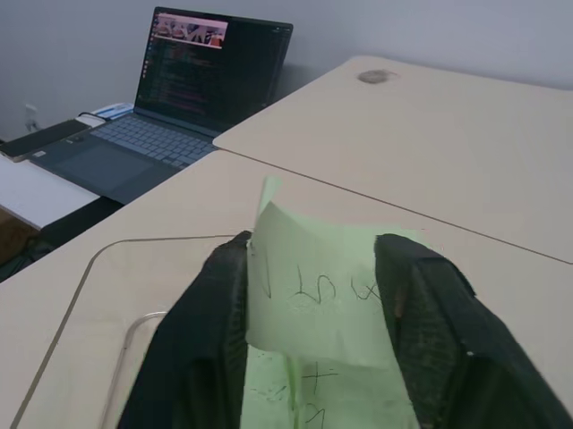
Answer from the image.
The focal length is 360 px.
Looking at pixel (324, 309) and pixel (216, 278), the camera sits closer to pixel (216, 278).
Looking at pixel (260, 280) and pixel (47, 383), what sits nearer the lens is pixel (260, 280).
From the lens, pixel (47, 396) is about 16.1 cm away.
As far as I can tell, pixel (347, 263) is 10.4 cm from the camera.
The estimated depth of pixel (478, 233) from the camera is 26.4 cm.
The segment joining pixel (347, 263) and pixel (47, 383) has a length of 16.0 cm.
The distance of pixel (478, 233) from pixel (324, 309) is about 21.7 cm.
